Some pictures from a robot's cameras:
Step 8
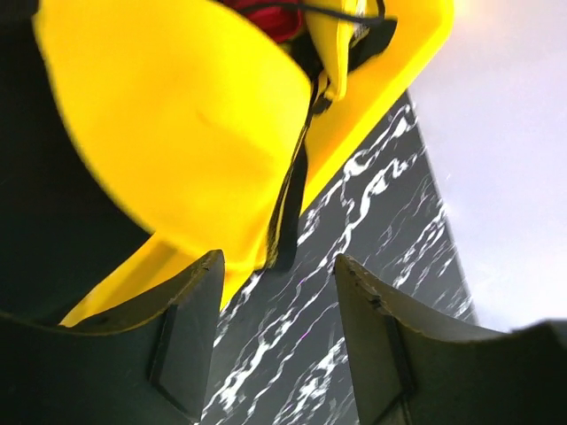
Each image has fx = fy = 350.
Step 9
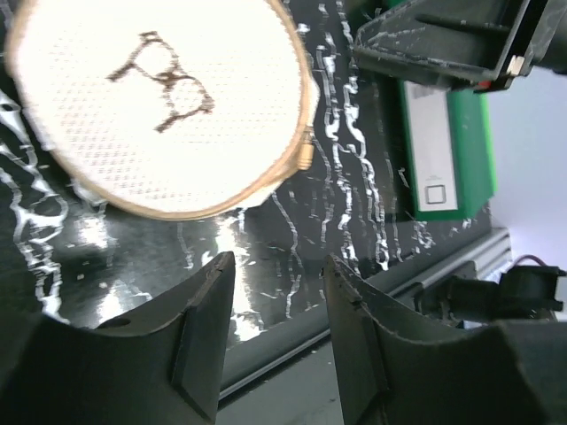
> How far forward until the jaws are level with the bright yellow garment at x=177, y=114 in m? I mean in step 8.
0.051
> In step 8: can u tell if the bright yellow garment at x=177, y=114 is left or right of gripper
left
